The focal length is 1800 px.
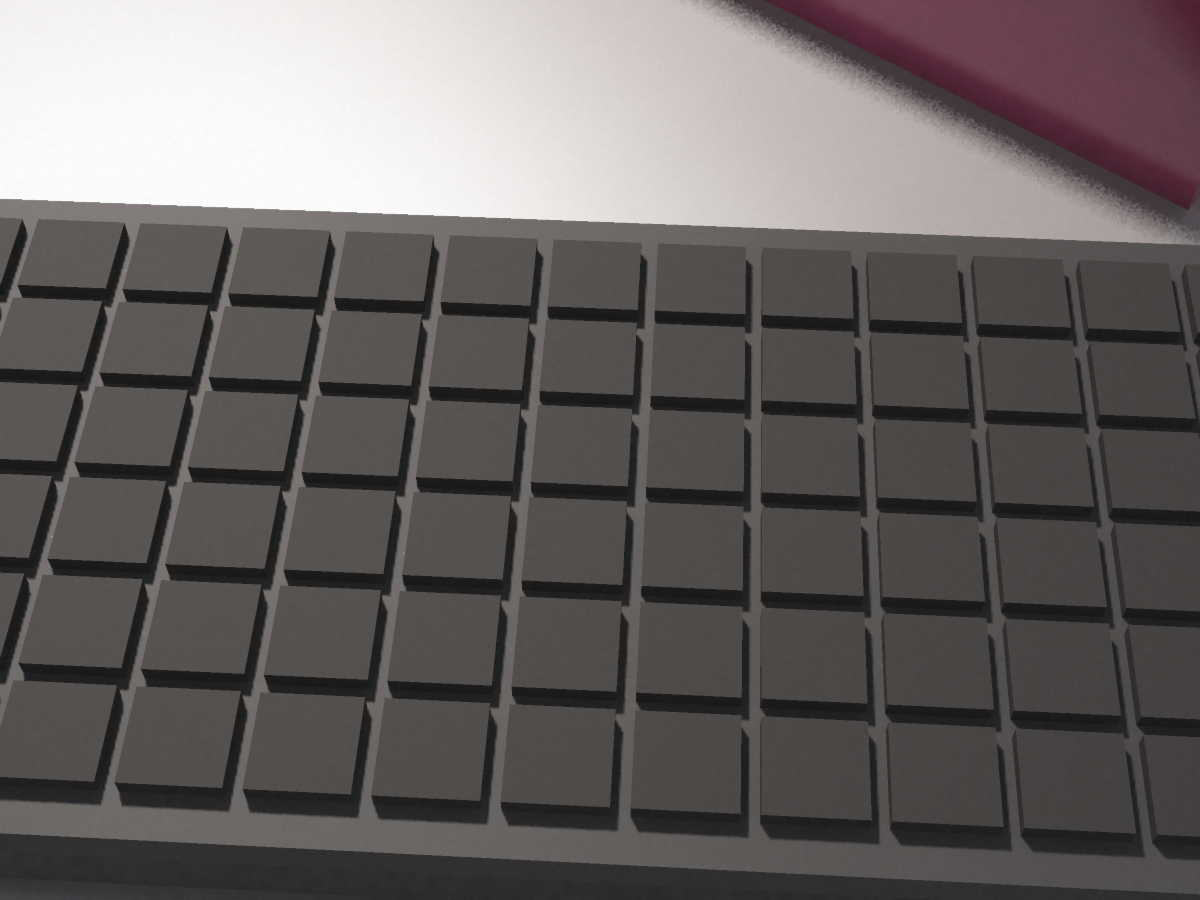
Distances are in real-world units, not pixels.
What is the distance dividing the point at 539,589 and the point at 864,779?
59mm

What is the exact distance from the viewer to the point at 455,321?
0.316 m

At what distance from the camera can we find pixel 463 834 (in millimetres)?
263

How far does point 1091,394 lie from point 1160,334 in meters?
0.018

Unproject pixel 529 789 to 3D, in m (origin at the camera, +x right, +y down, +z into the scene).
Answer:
(-0.010, 0.050, 0.264)

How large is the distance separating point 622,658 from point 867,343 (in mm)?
77

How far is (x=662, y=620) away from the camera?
0.280m

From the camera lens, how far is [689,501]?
0.297 m

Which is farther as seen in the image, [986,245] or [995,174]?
[995,174]

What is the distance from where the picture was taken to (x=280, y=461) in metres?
0.298

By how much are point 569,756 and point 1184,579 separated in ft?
0.334

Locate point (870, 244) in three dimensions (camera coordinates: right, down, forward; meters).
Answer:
(0.050, -0.038, 0.331)

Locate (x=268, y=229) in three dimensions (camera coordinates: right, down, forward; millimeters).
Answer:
(-61, -40, 329)

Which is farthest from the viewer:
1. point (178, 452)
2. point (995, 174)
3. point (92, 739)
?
point (995, 174)

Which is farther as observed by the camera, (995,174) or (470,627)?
(995,174)

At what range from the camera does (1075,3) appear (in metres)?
0.339

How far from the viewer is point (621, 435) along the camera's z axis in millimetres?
301

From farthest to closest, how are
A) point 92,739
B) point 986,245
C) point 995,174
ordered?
point 995,174 → point 986,245 → point 92,739

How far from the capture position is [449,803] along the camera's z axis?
0.866 feet

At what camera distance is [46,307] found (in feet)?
1.044

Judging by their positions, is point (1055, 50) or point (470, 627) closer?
point (470, 627)

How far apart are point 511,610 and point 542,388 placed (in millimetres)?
43

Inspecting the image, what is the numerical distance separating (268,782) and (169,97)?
0.169 meters
